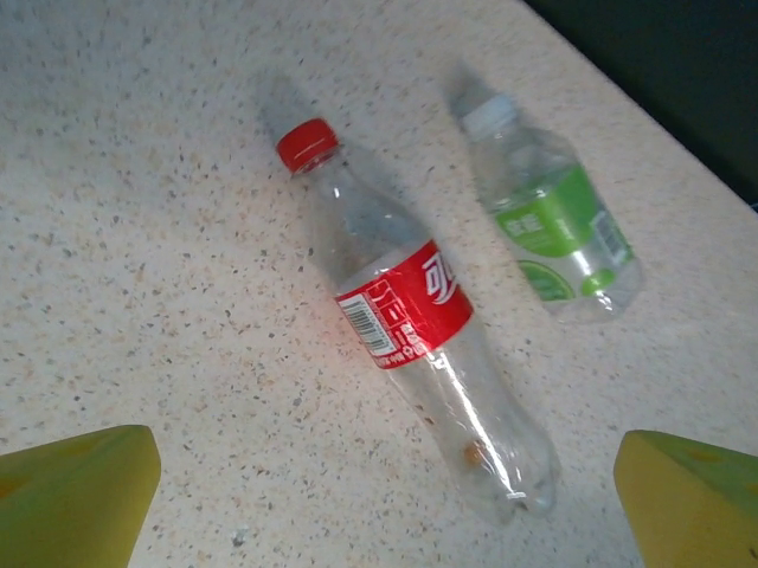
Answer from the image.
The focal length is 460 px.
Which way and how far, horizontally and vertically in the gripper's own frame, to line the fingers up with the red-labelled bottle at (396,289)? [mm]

5 mm right, 28 mm down

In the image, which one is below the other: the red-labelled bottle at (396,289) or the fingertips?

the fingertips

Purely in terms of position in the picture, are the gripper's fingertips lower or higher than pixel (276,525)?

higher

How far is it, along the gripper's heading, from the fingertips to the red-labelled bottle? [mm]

125 mm

